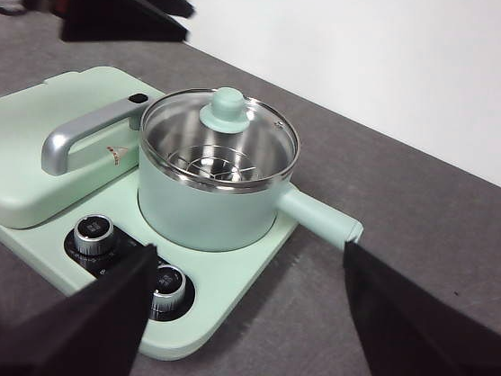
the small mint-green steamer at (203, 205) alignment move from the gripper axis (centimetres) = left by 4.1 and down by 9.5
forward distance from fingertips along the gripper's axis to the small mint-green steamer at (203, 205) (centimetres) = 21.2
